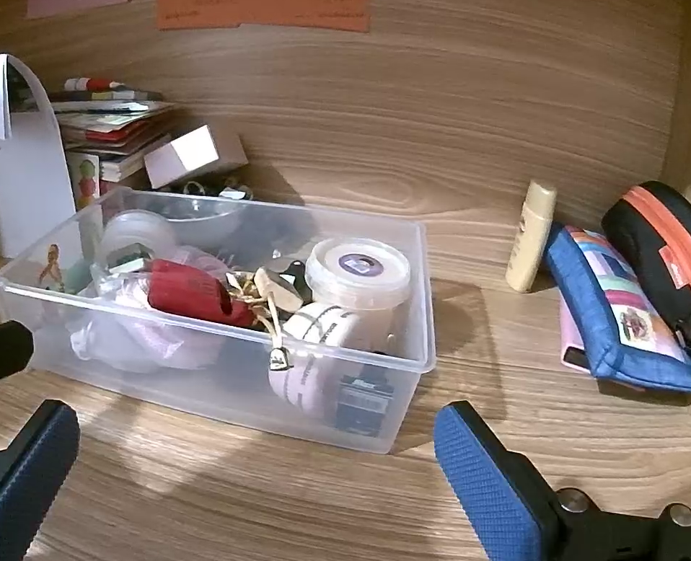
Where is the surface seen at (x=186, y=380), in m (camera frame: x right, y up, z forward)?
(-0.085, -0.055, 0.228)

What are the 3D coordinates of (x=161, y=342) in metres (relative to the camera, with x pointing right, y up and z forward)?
(-0.094, -0.033, 0.214)

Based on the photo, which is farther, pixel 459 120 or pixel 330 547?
pixel 459 120

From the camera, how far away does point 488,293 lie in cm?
40.0

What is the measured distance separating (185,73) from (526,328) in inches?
15.60

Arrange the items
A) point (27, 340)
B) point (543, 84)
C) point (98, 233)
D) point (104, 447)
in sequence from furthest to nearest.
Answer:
point (543, 84)
point (98, 233)
point (104, 447)
point (27, 340)

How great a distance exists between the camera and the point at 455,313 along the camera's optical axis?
36.8cm

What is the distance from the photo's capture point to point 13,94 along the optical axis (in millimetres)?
275

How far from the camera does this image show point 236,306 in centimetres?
23.6

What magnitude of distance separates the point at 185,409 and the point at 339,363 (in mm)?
107

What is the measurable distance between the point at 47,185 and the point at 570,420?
1.502ft

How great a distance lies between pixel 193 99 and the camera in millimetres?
401

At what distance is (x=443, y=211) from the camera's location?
1.419ft

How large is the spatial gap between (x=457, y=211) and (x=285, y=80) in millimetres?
207

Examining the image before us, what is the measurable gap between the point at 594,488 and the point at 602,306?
0.126 metres

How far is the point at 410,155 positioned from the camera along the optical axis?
1.343ft

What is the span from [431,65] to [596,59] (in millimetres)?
164

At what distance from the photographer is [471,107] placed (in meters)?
0.378

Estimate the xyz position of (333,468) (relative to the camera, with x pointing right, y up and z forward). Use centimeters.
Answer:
(-0.3, -10.2, 22.8)

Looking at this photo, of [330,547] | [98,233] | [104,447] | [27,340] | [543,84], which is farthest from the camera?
[543,84]

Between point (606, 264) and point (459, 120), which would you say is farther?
point (459, 120)

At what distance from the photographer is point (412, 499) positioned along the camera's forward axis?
215mm

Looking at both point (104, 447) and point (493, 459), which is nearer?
point (493, 459)
